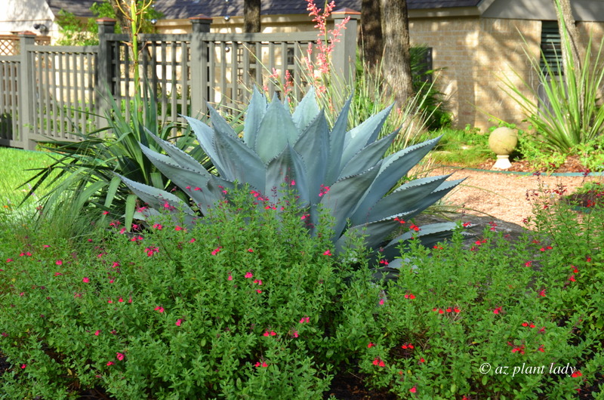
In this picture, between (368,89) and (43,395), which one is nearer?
(43,395)

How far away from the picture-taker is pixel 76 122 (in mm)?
12680

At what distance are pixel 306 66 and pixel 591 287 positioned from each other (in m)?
5.53

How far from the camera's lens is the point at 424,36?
17156 mm

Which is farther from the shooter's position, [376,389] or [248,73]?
[248,73]

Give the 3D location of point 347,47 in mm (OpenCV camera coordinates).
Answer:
(473, -1575, 7234)

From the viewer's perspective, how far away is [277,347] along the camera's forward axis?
2797 mm

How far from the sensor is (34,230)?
14.5 feet

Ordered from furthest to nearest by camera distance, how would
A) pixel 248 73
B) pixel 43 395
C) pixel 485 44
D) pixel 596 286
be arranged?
pixel 485 44
pixel 248 73
pixel 596 286
pixel 43 395

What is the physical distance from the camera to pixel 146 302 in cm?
279

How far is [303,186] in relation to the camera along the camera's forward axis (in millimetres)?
3752

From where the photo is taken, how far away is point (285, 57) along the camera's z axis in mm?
7969

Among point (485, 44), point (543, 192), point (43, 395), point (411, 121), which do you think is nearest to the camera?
point (43, 395)

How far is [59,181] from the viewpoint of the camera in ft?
25.4

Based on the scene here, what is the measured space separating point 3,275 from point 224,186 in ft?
4.28

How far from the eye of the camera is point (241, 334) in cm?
291

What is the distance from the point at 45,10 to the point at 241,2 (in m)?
8.06

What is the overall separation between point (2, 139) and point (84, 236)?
11.1 m

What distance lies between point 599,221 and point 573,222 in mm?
193

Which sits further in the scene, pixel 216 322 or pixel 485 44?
pixel 485 44

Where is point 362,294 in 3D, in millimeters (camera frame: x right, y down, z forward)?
(261, 412, 3037)

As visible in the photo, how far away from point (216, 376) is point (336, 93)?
3928 mm

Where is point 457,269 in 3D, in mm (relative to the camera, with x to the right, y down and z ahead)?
(711, 320, 3205)
